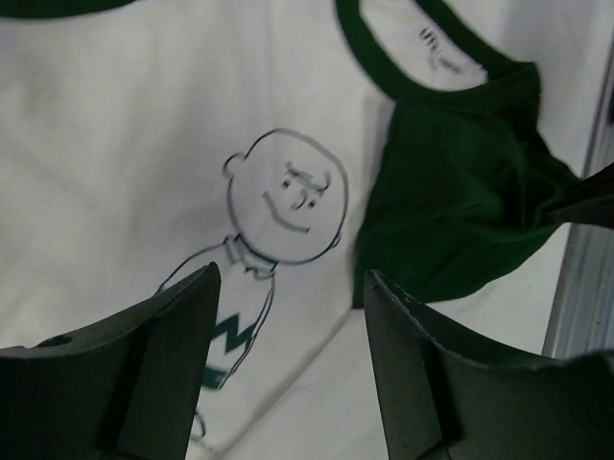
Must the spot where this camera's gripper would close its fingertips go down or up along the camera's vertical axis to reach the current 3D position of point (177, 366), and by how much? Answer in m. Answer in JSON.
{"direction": "down", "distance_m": 0.020}

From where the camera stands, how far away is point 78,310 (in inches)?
8.54

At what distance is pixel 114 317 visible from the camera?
3.66 inches

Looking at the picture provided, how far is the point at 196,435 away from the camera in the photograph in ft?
0.791

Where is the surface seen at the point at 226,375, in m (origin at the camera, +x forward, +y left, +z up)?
(0.247, 0.052, -0.094)

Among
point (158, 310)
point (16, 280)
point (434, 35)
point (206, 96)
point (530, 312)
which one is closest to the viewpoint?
point (158, 310)

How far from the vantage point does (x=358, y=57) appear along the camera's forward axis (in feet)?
0.916

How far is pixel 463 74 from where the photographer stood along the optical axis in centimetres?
31.4

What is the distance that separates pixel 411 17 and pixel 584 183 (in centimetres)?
17.9

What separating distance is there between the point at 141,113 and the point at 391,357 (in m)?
0.207

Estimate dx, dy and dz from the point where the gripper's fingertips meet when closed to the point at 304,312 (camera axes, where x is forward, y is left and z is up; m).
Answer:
(0.116, -0.005, -0.039)

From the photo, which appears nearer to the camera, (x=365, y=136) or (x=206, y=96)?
(x=206, y=96)

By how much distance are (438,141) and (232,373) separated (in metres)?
0.213

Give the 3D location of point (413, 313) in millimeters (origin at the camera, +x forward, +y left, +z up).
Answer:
(97, -28, -21)

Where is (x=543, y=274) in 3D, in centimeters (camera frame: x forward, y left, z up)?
(34.9, -22.3, -4.0)

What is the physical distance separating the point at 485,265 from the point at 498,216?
4.5 centimetres

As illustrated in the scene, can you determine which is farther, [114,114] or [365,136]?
[365,136]

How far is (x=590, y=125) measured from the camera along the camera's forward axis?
1.221ft

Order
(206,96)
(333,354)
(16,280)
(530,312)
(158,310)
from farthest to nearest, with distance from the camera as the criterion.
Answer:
(530,312), (333,354), (206,96), (16,280), (158,310)

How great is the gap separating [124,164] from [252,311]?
0.123m

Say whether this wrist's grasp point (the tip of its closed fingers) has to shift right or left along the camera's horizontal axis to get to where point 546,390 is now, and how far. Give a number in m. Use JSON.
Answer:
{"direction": "right", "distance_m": 0.033}

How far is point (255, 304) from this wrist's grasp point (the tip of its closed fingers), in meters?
0.112

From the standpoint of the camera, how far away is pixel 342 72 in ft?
0.903

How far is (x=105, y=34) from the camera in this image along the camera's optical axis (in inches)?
8.75

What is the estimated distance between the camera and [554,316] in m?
0.354

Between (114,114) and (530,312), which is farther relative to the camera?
(530,312)

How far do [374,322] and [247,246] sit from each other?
0.139 metres
